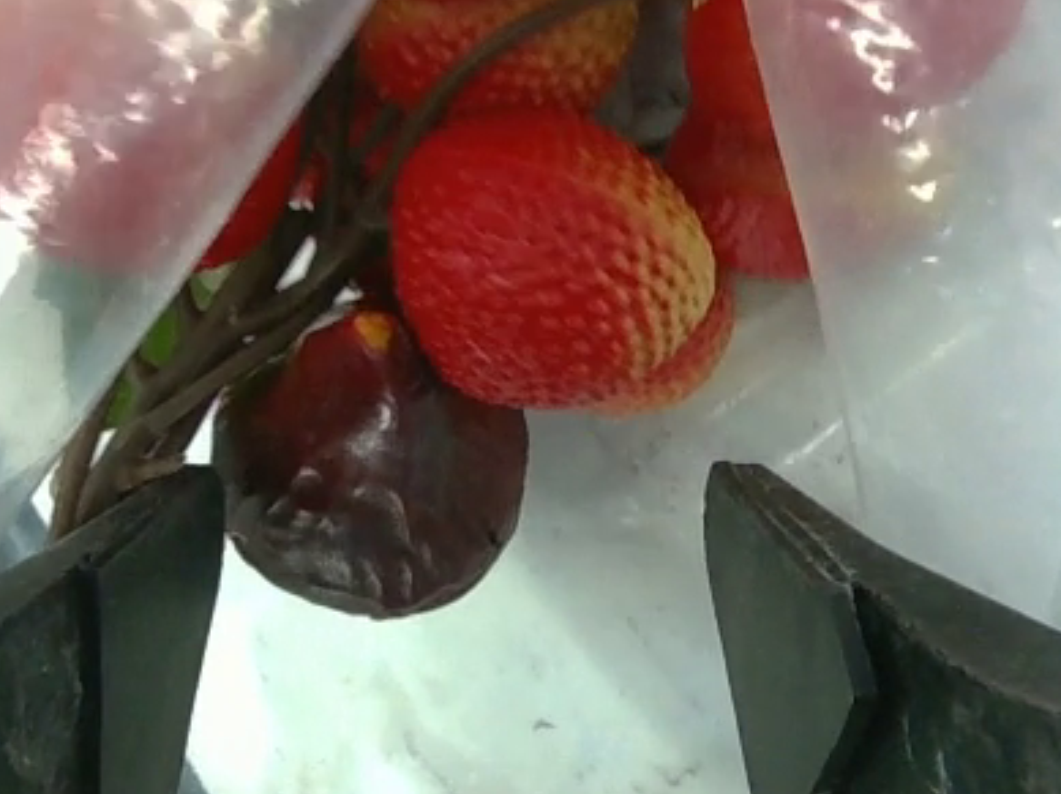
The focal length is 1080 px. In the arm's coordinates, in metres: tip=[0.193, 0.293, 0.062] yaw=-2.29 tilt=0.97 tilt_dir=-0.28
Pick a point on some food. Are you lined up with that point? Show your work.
Food: at (377, 481)
Spot straight below the gripper: (463, 480)
Error right in the image ≈ -0.005 m
Error up in the image ≈ 0.001 m
Image right, in the arm's axes = (cos(yaw), sin(yaw)) = (cos(-2.29), sin(-2.29)) = (-0.659, -0.752)
Image up, in the arm's axes = (-sin(yaw), cos(yaw)) = (0.752, -0.659)
Move = error right × image right + error up × image up = -0.005 × (-0.659, -0.752) + 0.001 × (0.752, -0.659) = (0.004, 0.003) m
New position = tip + move = (0.193, 0.293) + (0.004, 0.003) = (0.197, 0.296) m
Length of the move = √(0.004² + 0.003²) = 0.005 m
Lined up (within 0.02 m)? 0.005 < 0.02, so yes
